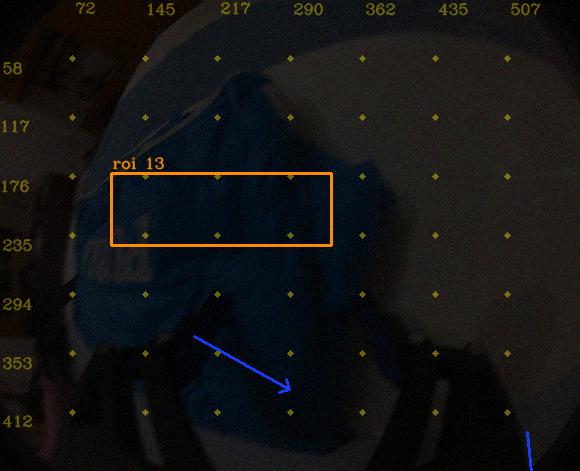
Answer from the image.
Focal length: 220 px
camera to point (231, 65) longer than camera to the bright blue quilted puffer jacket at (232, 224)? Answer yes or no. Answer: yes
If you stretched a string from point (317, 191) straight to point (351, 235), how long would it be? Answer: 28 mm
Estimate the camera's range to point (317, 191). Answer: 110 mm
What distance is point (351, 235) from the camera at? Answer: 101 mm
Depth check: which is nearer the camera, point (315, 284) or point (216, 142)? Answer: point (315, 284)
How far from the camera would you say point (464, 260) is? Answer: 106 mm
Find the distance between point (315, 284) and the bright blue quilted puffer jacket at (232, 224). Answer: 58 mm
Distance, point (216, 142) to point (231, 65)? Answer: 180 mm
